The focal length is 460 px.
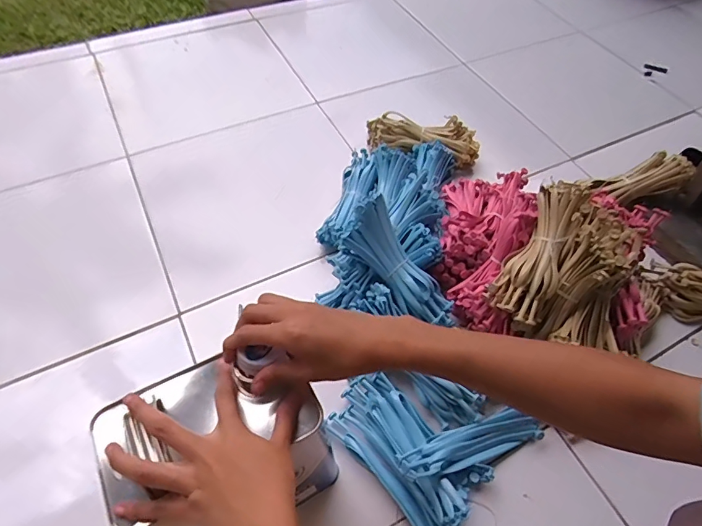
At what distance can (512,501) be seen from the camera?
577 millimetres

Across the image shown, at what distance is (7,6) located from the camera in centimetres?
163.9

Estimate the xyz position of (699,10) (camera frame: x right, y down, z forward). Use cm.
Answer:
(101.0, -73.3, 122.9)

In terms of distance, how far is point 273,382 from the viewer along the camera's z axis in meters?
0.38

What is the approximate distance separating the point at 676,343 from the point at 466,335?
521mm

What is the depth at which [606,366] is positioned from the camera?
30.9 cm

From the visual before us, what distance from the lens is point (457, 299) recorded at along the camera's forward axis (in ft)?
2.14

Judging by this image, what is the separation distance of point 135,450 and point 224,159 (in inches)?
23.17

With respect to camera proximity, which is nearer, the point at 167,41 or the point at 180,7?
the point at 167,41

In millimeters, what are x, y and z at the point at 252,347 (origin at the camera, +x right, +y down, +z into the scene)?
(-79, 69, 383)

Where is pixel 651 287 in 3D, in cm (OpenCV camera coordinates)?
(46.0, 3.7, 65.7)

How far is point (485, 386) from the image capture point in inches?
13.37

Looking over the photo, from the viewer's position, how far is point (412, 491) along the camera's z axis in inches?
21.14

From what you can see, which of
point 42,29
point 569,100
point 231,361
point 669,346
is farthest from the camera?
point 42,29

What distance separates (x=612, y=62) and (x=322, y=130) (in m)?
0.76

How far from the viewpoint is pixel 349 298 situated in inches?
26.08

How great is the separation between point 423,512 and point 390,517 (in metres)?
0.04

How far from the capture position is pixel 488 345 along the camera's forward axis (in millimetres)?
336

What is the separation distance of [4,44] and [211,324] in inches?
57.17

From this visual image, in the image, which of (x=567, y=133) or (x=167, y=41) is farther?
(x=567, y=133)

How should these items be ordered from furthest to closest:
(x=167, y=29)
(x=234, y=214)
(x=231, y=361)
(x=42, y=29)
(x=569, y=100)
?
(x=42, y=29) > (x=569, y=100) > (x=167, y=29) > (x=234, y=214) > (x=231, y=361)

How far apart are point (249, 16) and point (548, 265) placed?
1.03 m
